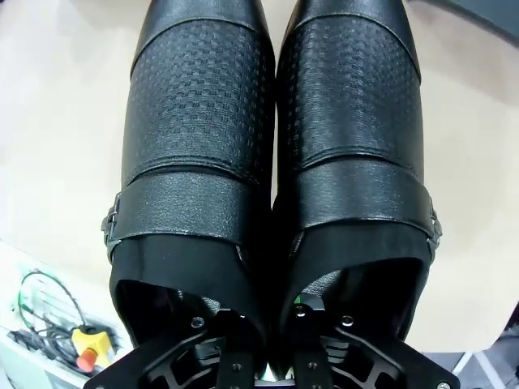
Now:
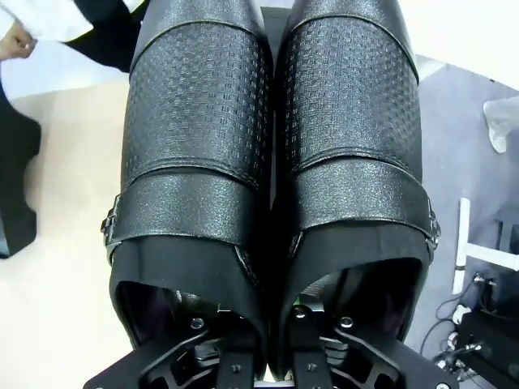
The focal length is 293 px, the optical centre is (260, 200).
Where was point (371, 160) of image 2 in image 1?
moved
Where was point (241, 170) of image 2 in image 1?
moved
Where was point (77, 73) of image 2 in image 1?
out of view
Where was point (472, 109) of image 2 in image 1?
out of view
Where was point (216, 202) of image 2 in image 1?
moved
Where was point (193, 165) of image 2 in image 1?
moved
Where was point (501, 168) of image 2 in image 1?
out of view
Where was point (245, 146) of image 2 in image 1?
moved
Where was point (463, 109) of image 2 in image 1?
out of view
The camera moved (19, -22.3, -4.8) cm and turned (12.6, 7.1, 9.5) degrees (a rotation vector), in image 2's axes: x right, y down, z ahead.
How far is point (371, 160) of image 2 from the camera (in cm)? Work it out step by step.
Same point in image 1: it moved, so can't triangulate
Depth by eye ≈ 10.2 cm
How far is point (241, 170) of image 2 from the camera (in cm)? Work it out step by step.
Same point in image 1: it moved, so can't triangulate
Depth by eye ≈ 11.3 cm
